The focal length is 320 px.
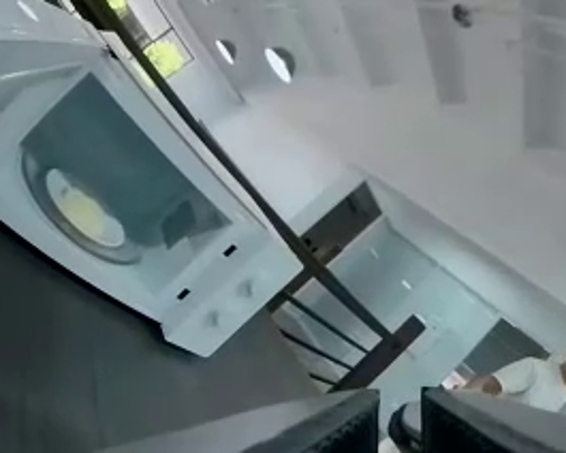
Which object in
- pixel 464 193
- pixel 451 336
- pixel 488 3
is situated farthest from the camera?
pixel 451 336

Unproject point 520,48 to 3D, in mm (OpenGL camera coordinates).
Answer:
(2087, 1771, -2270)

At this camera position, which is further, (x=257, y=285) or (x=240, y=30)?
(x=240, y=30)

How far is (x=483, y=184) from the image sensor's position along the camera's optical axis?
3069mm

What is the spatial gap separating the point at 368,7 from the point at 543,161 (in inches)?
125.91

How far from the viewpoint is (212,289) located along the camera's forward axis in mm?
573

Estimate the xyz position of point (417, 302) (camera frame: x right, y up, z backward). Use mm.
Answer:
(2086, -1242, -4791)

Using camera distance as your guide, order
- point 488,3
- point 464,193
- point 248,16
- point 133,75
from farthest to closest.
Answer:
point 248,16, point 464,193, point 488,3, point 133,75

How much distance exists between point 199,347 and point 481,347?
15.198ft

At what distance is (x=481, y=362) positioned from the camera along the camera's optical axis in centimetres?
375.3

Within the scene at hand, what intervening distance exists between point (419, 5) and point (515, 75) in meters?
1.496

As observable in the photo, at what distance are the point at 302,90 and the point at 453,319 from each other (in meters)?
5.209

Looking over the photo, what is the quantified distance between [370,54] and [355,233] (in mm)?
3111

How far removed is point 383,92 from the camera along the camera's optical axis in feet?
16.624

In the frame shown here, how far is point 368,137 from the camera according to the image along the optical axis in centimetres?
457.4

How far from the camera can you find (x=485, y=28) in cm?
257.8

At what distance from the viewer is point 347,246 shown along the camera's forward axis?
585.1 cm

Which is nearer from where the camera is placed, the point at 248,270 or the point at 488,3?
the point at 248,270

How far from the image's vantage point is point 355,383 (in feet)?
8.553

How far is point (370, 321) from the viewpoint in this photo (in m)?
2.230

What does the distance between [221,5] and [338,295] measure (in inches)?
278.88

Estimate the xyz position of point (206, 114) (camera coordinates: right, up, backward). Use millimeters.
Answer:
(-1830, 2523, -7610)

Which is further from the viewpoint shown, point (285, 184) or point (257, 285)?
point (285, 184)
